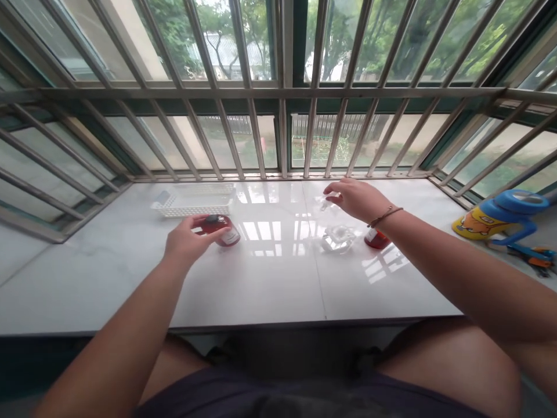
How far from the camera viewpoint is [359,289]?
0.430 m

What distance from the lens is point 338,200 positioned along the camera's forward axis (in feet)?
1.288

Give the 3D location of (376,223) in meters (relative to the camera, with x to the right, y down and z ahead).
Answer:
(0.170, 0.033, 0.298)

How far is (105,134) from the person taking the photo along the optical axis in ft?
2.279

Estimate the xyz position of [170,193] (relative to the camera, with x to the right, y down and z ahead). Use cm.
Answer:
(-41.1, -8.1, 71.7)

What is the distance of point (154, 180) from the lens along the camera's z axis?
0.867 m

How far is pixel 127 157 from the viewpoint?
31.14 inches

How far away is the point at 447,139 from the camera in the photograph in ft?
2.237

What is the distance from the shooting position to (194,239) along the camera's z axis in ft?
1.307

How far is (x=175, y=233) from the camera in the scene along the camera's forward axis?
0.394 meters

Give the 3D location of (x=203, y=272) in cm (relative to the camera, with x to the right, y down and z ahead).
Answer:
(-20.3, 22.8, 50.9)

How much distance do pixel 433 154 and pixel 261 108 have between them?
2.555ft

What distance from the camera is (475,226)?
50.9 cm
